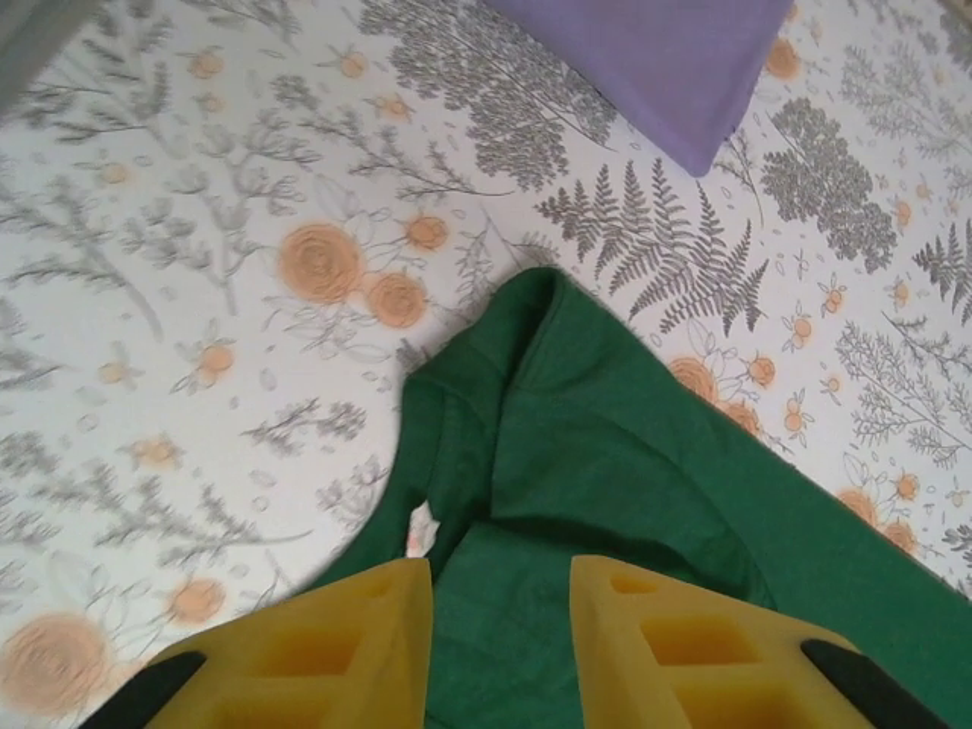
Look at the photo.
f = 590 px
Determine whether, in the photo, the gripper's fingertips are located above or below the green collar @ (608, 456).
Below
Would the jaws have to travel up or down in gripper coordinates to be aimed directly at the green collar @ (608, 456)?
Down
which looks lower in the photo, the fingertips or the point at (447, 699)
The point at (447, 699)
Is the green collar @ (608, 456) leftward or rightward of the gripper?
Right
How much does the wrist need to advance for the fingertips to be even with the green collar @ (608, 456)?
19.4 centimetres
